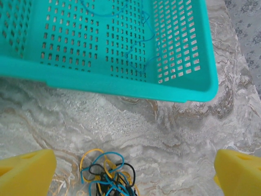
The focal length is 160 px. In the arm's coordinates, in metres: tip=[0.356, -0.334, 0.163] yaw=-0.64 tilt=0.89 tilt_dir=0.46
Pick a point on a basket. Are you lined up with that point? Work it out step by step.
Basket: at (123, 87)
Where the gripper would land if lowered vertically: (83, 153)
Offset right in the image: about 0.007 m
Offset up in the image: about 0.058 m
Image right, in the arm's axes = (cos(yaw), sin(yaw)) = (cos(-0.64), sin(-0.64)) = (0.802, -0.597)
Image up, in the arm's axes = (-sin(yaw), cos(yaw)) = (0.597, 0.802)
Move = offset right * image right + offset up * image up = 0.007 * (0.802, -0.597) + 0.058 * (0.597, 0.802) = (0.040, 0.042) m
Goal = tip + move = (0.356, -0.334) + (0.040, 0.042) = (0.396, -0.292) m
Length of the move = sqrt(0.040^2 + 0.042^2) = 0.058 m
Lined up (within 0.02 m)? 0.058 >= 0.02, so no
